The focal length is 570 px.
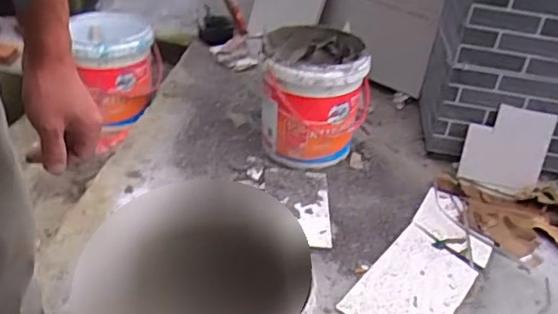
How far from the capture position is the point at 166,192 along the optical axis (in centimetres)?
157.8

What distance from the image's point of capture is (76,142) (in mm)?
625

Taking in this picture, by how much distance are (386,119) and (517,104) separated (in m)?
0.469

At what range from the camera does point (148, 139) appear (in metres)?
1.828

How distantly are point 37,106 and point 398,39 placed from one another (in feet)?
5.720

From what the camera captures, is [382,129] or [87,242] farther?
[382,129]

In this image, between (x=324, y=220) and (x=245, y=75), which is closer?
(x=324, y=220)

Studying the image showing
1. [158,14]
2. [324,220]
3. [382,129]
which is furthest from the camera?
[158,14]

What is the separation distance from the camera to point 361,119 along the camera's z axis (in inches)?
70.69

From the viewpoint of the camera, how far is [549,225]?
64.87 inches

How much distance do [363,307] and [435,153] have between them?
76.8 centimetres

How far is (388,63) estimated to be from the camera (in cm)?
217.7

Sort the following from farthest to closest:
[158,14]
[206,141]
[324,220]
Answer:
[158,14] → [206,141] → [324,220]

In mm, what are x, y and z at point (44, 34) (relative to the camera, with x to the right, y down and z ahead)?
(-232, -121, 560)

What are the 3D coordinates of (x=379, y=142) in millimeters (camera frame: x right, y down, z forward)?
(352, -52, 1978)

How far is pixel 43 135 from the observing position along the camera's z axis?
0.586 m

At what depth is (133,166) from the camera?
164.0 cm

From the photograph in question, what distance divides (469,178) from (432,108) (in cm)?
29.4

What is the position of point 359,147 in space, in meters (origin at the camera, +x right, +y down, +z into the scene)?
(0.267, -0.030, 1.877)

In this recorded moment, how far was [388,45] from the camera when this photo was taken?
214.9 cm

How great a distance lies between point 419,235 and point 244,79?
39.41 inches

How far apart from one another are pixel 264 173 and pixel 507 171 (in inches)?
30.59

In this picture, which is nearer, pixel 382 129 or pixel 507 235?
pixel 507 235
